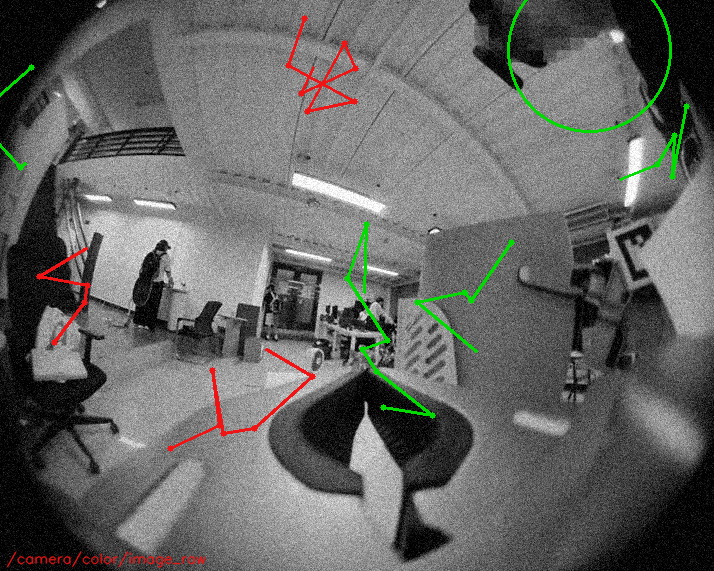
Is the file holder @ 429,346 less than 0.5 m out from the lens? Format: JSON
{"value": true}
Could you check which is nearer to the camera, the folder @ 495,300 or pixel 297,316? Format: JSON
{"value": "folder @ 495,300"}
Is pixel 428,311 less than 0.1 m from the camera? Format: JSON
{"value": false}
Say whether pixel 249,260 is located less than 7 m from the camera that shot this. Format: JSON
{"value": true}
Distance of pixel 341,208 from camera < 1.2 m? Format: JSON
{"value": false}
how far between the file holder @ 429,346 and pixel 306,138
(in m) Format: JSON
{"value_m": 2.3}
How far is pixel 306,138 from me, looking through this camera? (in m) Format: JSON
{"value_m": 1.5}
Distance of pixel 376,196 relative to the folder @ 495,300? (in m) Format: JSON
{"value_m": 2.7}
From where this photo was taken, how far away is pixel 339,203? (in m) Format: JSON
{"value_m": 2.7}
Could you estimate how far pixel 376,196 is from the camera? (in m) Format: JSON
{"value_m": 2.5}
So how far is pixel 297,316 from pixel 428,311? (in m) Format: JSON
{"value_m": 4.9}
